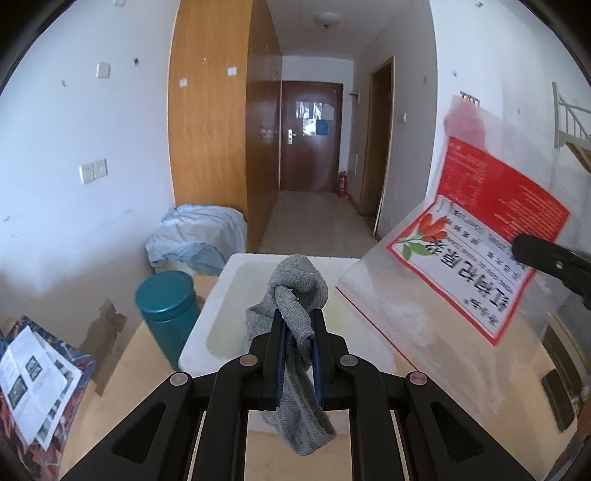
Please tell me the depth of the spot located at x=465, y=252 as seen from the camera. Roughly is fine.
12 cm
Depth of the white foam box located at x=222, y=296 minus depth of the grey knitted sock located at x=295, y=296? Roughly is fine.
11 cm
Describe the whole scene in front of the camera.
A black gripper holds a grey piece of fabric over a white container on a light wooden surface, with a teal canister to the left and a clear plastic package with a red and white label to the right. Behind them, a room with pale walls and a tall cabinet opens onto a hallway that ends at a closed door.
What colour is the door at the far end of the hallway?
Dark reddish brown
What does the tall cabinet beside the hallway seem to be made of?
It seems to be made of wood or a wood-look panel.
